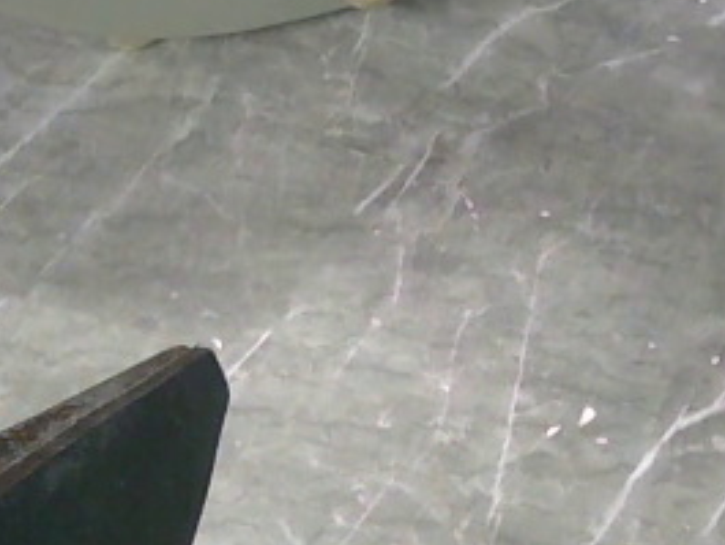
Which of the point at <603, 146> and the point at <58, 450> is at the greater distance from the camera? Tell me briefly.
That would be the point at <603, 146>.
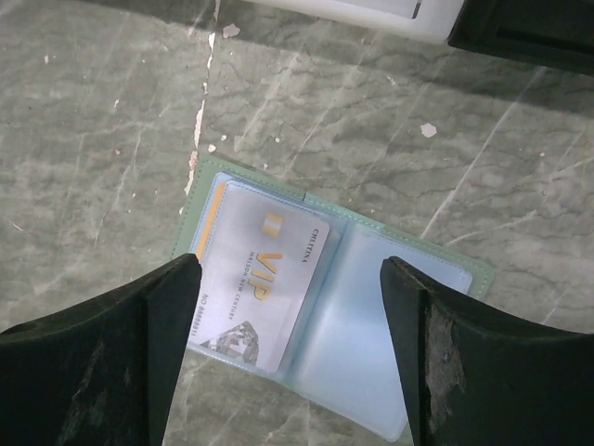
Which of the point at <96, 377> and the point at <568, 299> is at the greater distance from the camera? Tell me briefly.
That would be the point at <568, 299>.
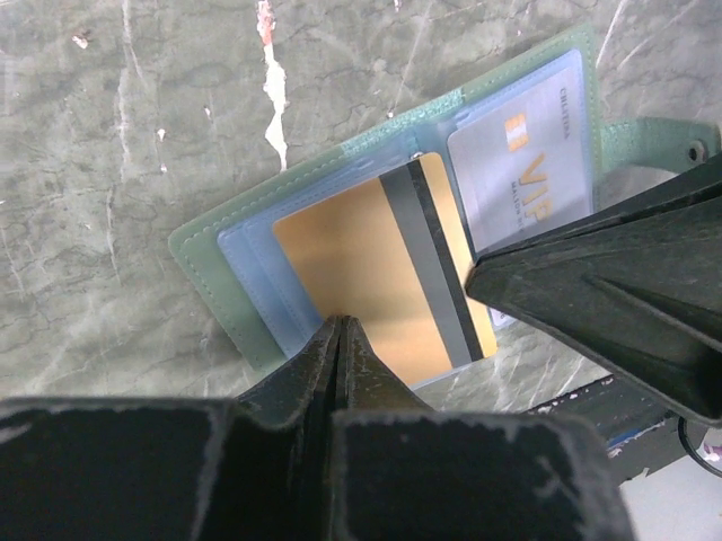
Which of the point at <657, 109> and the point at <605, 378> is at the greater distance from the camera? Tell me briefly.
That would be the point at <605, 378>.
